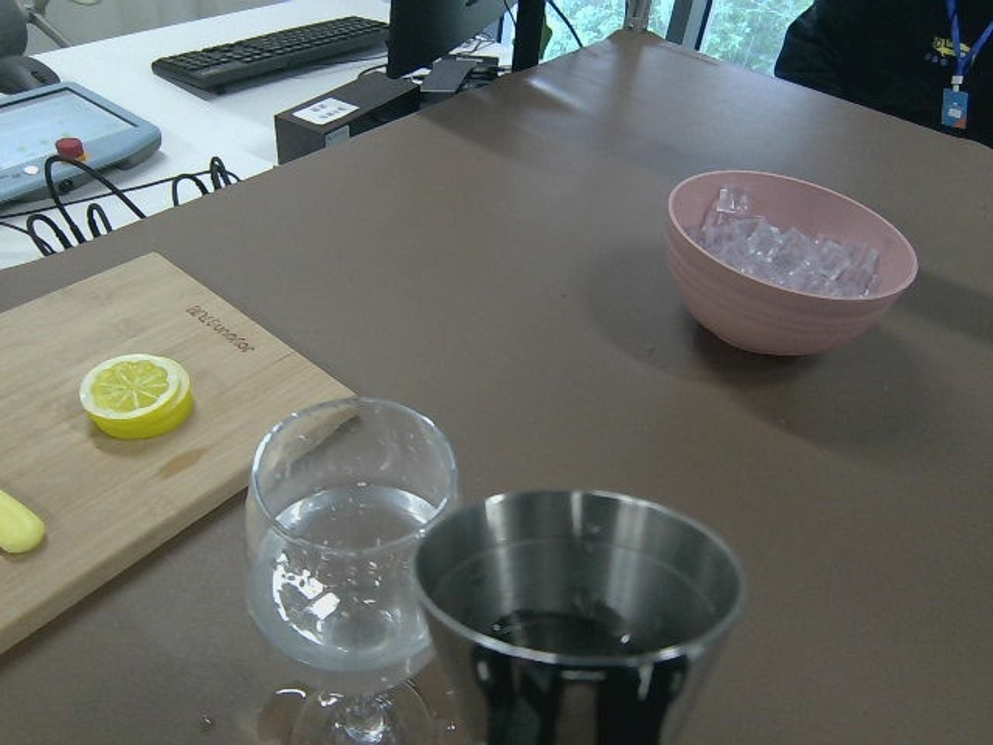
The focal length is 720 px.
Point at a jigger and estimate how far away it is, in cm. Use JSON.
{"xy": [581, 609], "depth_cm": 20.6}
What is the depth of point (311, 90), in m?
1.155
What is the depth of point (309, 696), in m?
0.361
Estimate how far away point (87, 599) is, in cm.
38.5
